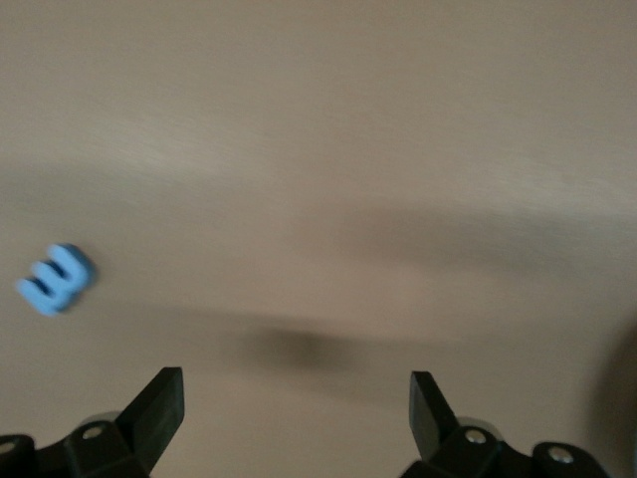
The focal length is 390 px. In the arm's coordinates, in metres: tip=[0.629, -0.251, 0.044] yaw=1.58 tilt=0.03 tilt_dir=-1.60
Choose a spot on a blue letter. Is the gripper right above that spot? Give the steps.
Blue letter: pixel (56, 280)
Spot straight below the gripper: (305, 349)
Gap right in the image ≈ -0.134 m
Gap up in the image ≈ 0.041 m
Image right, in the arm's axes = (cos(yaw), sin(yaw)) = (cos(1.58), sin(1.58)) = (-0.009, 1.000)
Image up, in the arm's axes = (-sin(yaw), cos(yaw)) = (-1.000, -0.009)
Move = gap right × image right + gap up × image up = -0.134 × (-0.009, 1.000) + 0.041 × (-1.000, -0.009) = (-0.040, -0.134) m
Target = tip + move = (0.629, -0.251) + (-0.040, -0.134) = (0.589, -0.385) m
Distance to move = √((-0.040)² + (-0.134)²) = 0.140 m
Lined up (within 0.02 m)? 0.140 ≥ 0.02, so no
